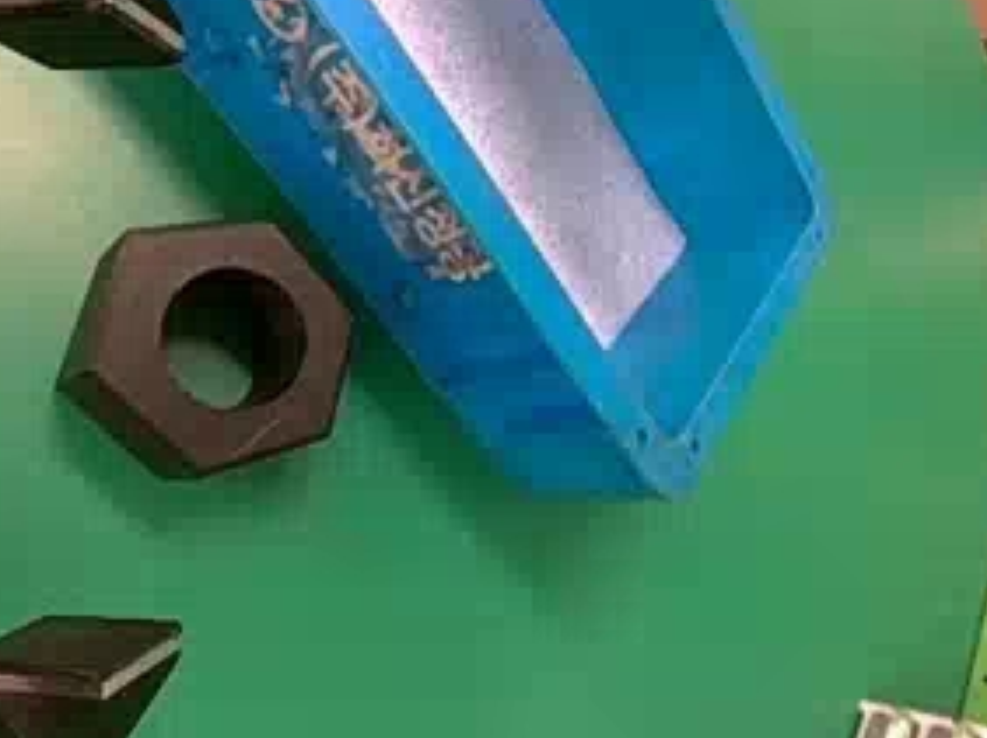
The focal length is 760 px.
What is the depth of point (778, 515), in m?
0.549
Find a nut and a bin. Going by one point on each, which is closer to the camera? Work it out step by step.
Nut: at (120, 337), depth ≈ 23.9 cm
Bin: at (502, 379), depth ≈ 33.6 cm
Depths: 23.9 < 33.6
Answer: nut
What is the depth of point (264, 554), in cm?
30.9
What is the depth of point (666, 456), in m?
0.321
